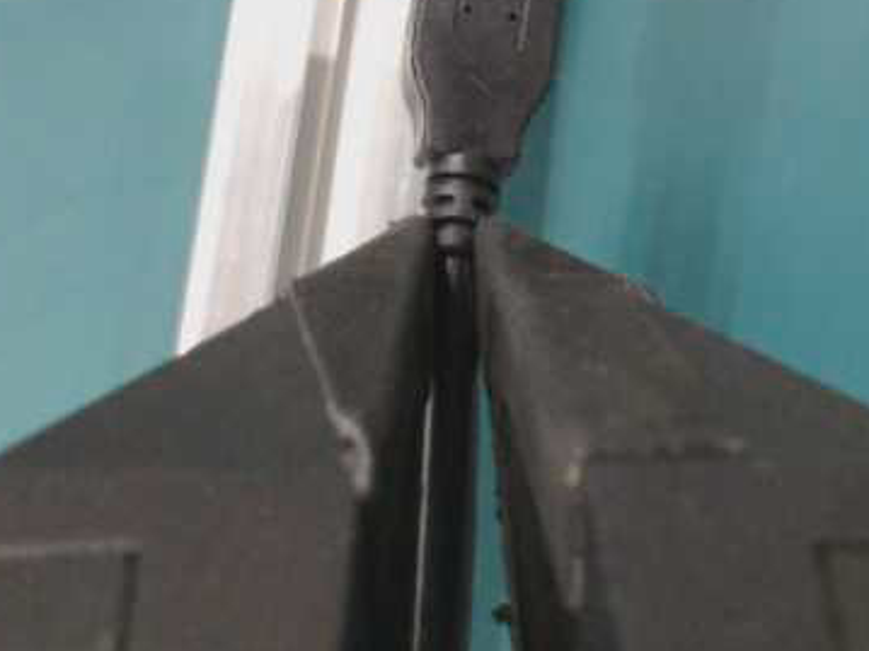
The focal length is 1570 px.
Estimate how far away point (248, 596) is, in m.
0.071
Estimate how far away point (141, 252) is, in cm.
22.3
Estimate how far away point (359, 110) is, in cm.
21.0
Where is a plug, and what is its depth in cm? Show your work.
Position in the image: (482, 27)
Edges: (415, 24), (557, 37)
Size in pixels = sqrt((557 - 415)**2 + (37 - 24)**2) = 143 px
Real size ~ 1.5 cm
Depth = focal length * real size / size in pixels = 1570 * 1.5 / 143 = 16.5 cm
